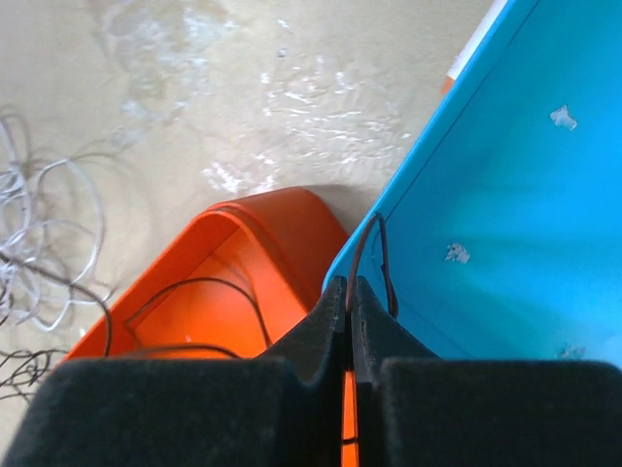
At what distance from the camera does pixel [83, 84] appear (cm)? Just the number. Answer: 26.8
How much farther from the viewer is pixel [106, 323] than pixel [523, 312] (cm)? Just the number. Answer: 5.1
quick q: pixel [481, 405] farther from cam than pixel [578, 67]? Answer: No.
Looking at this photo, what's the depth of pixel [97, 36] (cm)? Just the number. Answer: 25.4
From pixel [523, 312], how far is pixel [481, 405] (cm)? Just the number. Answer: 16.1
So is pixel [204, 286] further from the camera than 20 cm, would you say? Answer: Yes.
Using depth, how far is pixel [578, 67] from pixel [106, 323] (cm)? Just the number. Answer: 23.8
